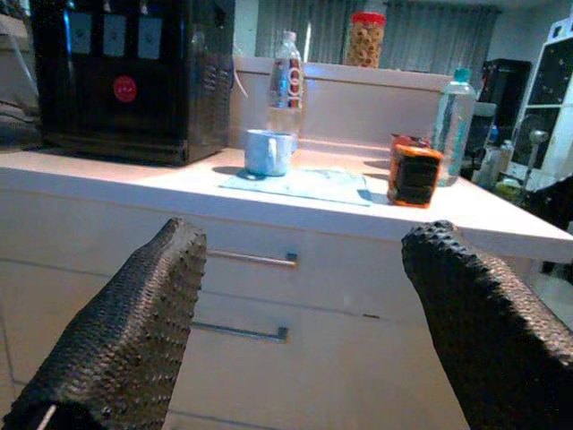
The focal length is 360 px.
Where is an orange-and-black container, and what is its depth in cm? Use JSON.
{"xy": [414, 176], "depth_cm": 50.0}
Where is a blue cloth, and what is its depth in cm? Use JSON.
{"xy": [304, 184], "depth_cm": 57.3}
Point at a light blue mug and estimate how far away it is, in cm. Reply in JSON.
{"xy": [268, 153], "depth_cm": 59.5}
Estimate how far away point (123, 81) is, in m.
0.63
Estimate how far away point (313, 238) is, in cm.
47.4
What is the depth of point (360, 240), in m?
0.47
